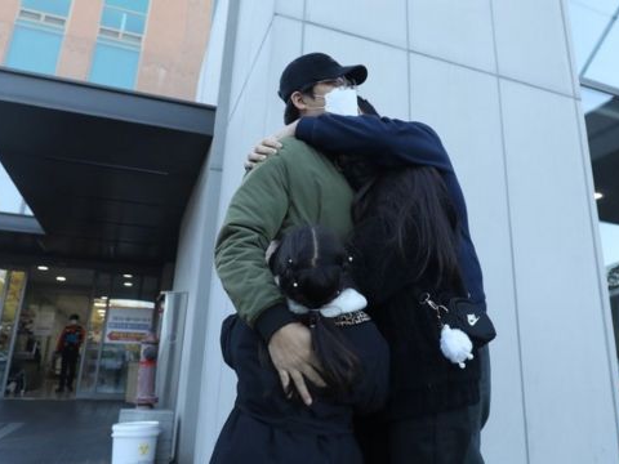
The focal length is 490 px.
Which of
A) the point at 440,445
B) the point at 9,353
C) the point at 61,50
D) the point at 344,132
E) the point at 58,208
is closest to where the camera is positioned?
the point at 440,445

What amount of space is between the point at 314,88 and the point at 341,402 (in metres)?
0.97

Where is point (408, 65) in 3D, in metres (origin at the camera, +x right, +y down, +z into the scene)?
(0.75, -1.26, 3.68)

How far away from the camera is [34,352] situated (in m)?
11.8

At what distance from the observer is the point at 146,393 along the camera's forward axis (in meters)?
5.84

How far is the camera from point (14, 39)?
46.2ft

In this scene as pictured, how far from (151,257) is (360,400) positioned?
450 inches

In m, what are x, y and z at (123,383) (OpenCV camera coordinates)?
(-4.48, 3.65, 11.61)

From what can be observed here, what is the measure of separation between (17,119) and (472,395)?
5550 millimetres

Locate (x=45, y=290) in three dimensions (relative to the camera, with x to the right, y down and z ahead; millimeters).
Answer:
(-6519, 1451, 11906)

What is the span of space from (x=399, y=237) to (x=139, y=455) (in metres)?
4.25

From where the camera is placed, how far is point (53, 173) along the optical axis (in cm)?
673

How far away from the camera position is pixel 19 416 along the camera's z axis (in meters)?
8.02

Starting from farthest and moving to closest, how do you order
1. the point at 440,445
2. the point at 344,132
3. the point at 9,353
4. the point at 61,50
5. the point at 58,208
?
1. the point at 61,50
2. the point at 9,353
3. the point at 58,208
4. the point at 344,132
5. the point at 440,445

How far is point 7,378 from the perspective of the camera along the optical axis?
35.0 feet

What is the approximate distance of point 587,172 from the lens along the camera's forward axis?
4.05 m

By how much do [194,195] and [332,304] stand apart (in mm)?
6021

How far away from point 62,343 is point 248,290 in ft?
40.9

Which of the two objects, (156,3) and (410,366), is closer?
(410,366)

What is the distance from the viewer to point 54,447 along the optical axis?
573cm

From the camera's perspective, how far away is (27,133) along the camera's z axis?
5504 mm

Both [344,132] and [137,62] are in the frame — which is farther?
[137,62]

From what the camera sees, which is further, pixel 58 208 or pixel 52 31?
pixel 52 31
